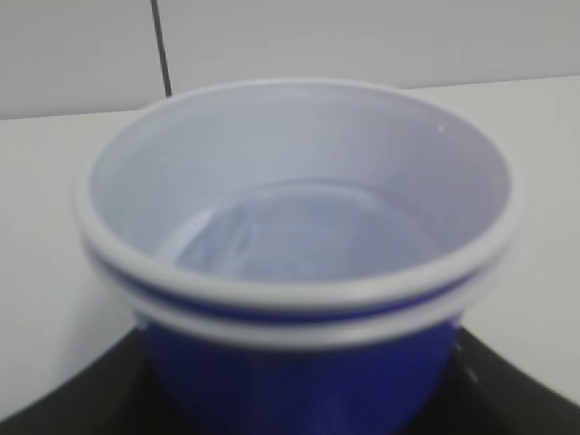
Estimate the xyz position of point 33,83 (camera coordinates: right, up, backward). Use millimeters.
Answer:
(-151, 79, -285)

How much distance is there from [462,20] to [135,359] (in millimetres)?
295

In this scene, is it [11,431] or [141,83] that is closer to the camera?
[11,431]

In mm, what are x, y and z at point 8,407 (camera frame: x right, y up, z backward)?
(-83, -56, -147)

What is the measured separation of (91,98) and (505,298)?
0.825ft

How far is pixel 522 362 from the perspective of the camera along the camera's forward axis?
15.9cm

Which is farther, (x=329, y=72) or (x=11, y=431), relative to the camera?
(x=329, y=72)

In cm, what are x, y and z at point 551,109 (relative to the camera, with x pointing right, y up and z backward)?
(15.7, 6.5, -29.4)

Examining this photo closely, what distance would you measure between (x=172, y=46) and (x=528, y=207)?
0.21m

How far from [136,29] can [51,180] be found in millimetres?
100

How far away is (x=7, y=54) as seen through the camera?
10.71 inches

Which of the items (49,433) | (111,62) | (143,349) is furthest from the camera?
(111,62)

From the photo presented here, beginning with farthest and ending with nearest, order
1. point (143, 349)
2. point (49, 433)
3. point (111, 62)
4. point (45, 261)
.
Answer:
1. point (111, 62)
2. point (45, 261)
3. point (143, 349)
4. point (49, 433)

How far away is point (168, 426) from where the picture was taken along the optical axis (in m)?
0.09

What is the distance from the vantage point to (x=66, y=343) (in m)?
0.17

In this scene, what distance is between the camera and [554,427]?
0.07m

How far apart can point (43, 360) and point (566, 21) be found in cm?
34.7

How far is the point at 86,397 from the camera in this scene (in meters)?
0.07

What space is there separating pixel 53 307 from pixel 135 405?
118mm

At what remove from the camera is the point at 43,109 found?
29.6 cm

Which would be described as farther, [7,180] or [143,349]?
[7,180]

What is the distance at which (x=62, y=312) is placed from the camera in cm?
17.5

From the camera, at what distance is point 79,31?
270mm
